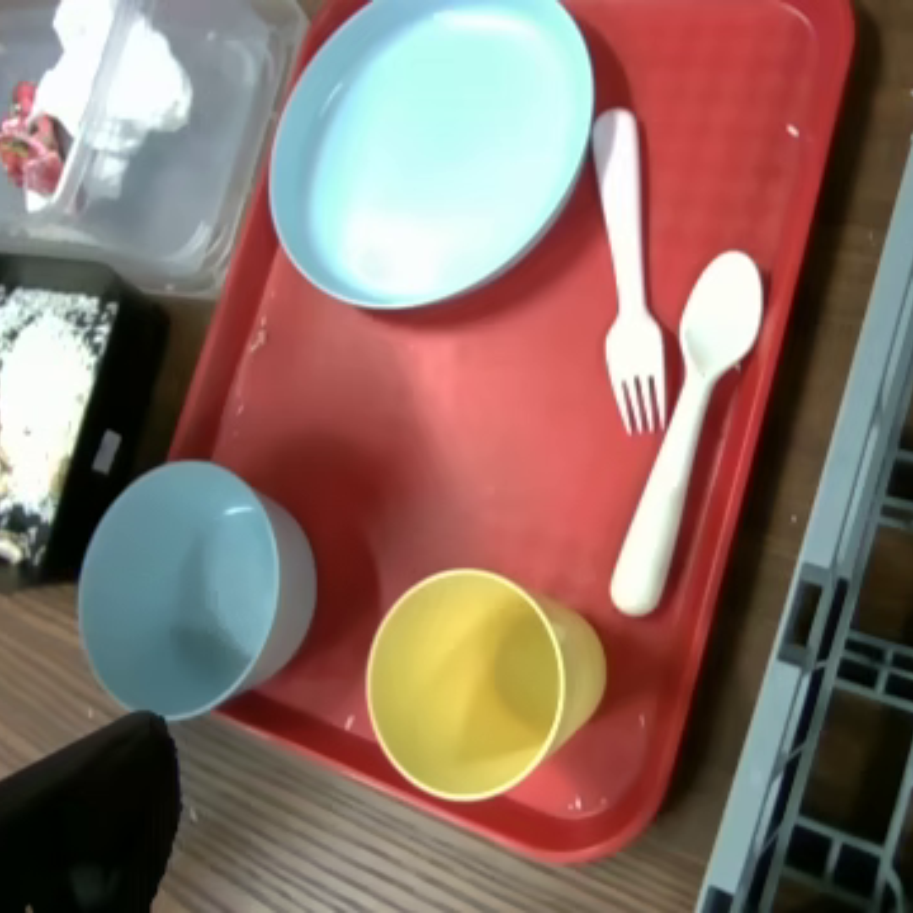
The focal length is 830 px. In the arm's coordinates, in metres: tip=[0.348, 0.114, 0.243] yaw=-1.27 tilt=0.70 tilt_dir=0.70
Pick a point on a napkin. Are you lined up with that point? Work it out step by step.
Napkin: at (120, 62)
Going straight down, the gripper lands at: (767, 667)
Error right in the picture ≈ -0.286 m
Error up in the picture ≈ 0.281 m
Picture right, in the arm's axes = (cos(yaw), sin(yaw)) = (cos(-1.27), sin(-1.27)) = (0.296, -0.955)
Picture up, in the arm's axes = (-sin(yaw), cos(yaw)) = (0.955, 0.296)
Move = error right × picture right + error up × picture up = -0.286 × (0.296, -0.955) + 0.281 × (0.955, 0.296) = (0.184, 0.356) m
New position = tip + move = (0.348, 0.114) + (0.184, 0.356) = (0.532, 0.470) m
Distance to move = √(0.184² + 0.356²) = 0.401 m
Lined up (within 0.02 m)? 0.401 ≥ 0.02, so no
